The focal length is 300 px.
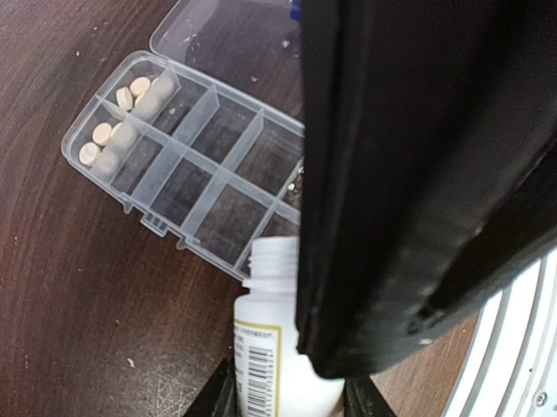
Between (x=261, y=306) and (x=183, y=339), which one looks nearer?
(x=261, y=306)

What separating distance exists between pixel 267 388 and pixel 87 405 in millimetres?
114

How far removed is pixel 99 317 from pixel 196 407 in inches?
3.22

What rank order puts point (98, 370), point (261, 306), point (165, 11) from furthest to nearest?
point (165, 11)
point (98, 370)
point (261, 306)

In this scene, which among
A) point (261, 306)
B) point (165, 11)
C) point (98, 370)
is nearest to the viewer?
point (261, 306)

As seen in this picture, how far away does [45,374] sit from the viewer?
107 millimetres

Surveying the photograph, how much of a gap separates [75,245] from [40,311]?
42 millimetres

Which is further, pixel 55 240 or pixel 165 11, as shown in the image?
pixel 165 11

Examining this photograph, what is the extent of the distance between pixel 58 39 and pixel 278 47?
0.509ft

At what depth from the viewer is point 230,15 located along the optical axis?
0.504 feet

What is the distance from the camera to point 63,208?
0.12 m

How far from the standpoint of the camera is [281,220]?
0.13 meters

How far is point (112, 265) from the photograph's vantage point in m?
0.12

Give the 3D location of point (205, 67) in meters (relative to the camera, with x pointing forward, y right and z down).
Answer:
(0.145, -0.039, -0.075)

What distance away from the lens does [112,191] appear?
12.3 cm

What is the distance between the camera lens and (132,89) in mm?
136

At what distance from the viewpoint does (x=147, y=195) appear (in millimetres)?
128

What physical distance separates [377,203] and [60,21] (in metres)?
0.25

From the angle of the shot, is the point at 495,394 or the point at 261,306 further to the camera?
the point at 495,394

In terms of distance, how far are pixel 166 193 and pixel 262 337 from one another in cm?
8.5

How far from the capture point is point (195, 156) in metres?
0.13

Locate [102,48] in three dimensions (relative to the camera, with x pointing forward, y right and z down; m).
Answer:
(0.146, -0.109, -0.099)

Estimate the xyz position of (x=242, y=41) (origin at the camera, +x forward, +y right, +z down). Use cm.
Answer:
(14.9, -2.1, -9.3)
